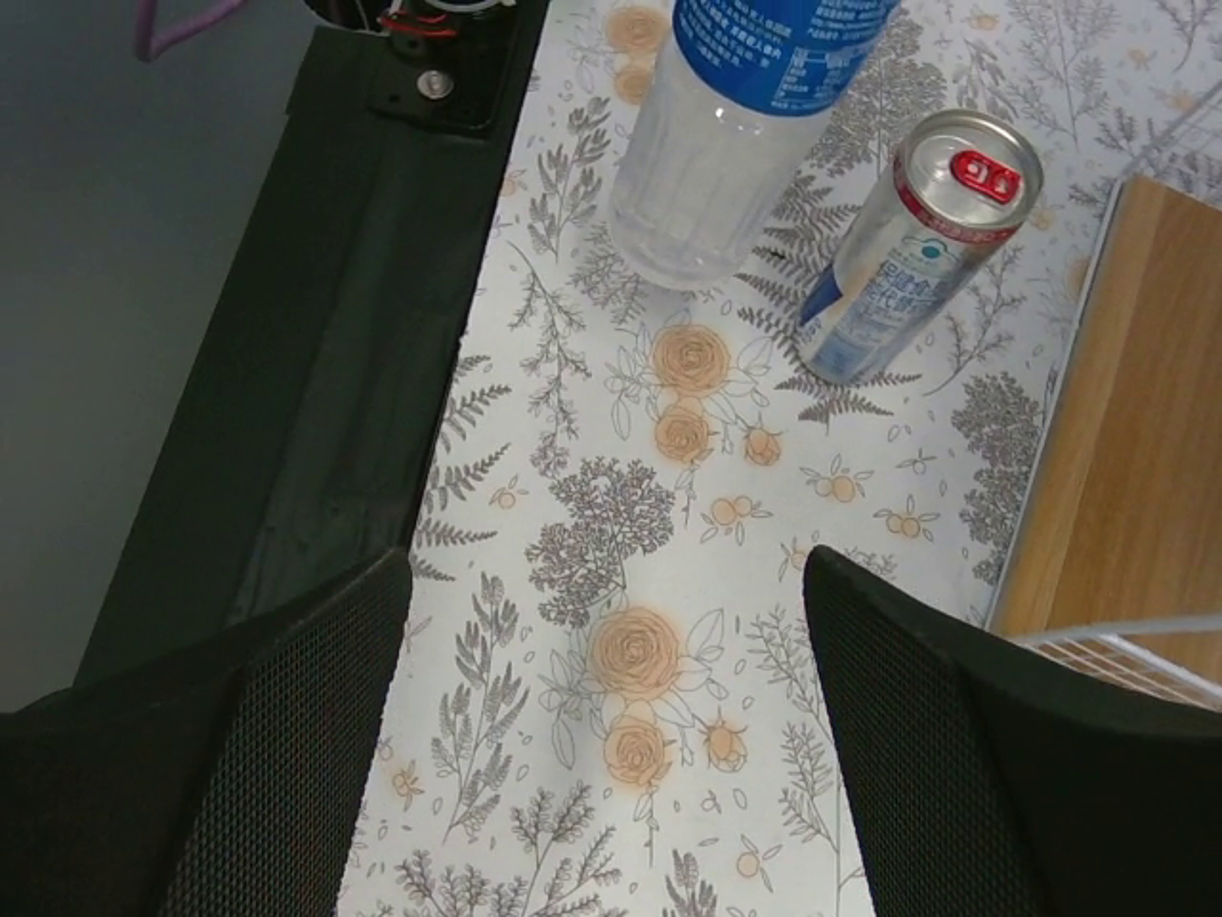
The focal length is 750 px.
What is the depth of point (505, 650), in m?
0.33
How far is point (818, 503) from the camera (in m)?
0.36
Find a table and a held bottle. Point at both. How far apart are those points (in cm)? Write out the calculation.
Table: pixel (325, 383), depth ≈ 36.1 cm
Held bottle: pixel (736, 134), depth ≈ 24.8 cm
Offset across the image ≈ 19.2 cm
Depth offset = 36.1 − 24.8 = 11.3 cm
Distance = √(offset across the image² + depth offset²) = √(19.2² + 11.3²) = 22.3 cm
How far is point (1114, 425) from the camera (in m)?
0.37
